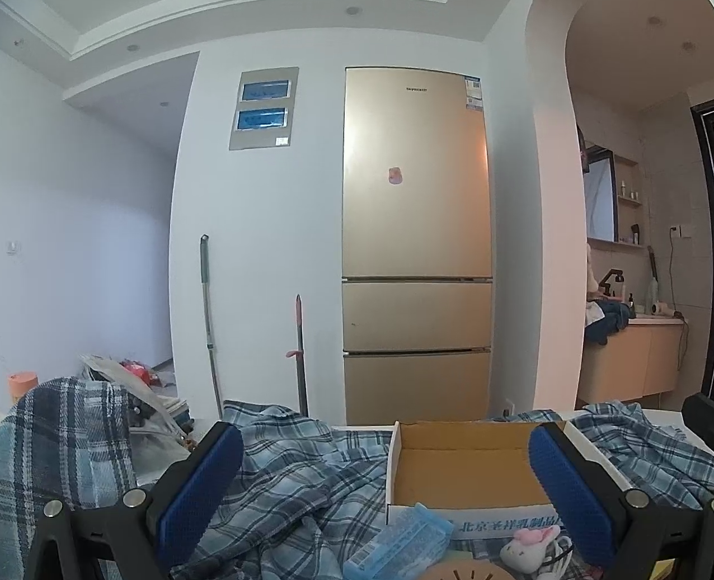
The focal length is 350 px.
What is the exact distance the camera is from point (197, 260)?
1634mm

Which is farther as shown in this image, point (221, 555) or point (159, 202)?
point (159, 202)

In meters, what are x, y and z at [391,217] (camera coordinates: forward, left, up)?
(1.136, -0.112, 0.245)

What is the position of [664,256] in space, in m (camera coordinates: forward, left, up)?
(1.532, -1.933, 0.281)

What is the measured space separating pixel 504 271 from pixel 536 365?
527mm

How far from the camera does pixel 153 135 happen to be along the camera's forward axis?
273.3cm

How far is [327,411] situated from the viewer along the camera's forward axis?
5.454 feet

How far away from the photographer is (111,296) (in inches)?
100.30

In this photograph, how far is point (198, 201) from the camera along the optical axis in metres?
1.628

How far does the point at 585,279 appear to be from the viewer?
48.44 inches

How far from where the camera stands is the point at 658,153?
4.905ft

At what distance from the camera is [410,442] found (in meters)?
0.412

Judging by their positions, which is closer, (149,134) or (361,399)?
(361,399)

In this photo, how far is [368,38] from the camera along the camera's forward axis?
5.333ft

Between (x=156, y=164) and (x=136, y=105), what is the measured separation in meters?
1.014

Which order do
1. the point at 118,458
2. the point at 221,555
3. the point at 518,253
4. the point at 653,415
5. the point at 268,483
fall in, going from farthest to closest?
the point at 518,253 → the point at 653,415 → the point at 268,483 → the point at 221,555 → the point at 118,458

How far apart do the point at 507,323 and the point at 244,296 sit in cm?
129.5

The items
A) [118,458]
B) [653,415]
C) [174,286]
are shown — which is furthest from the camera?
[174,286]

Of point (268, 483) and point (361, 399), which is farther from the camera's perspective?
point (361, 399)

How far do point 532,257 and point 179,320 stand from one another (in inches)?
68.11

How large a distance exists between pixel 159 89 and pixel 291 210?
1716mm

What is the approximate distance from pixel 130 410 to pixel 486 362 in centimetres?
110.1

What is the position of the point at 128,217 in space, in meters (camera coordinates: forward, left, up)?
(2.749, 2.217, 0.747)
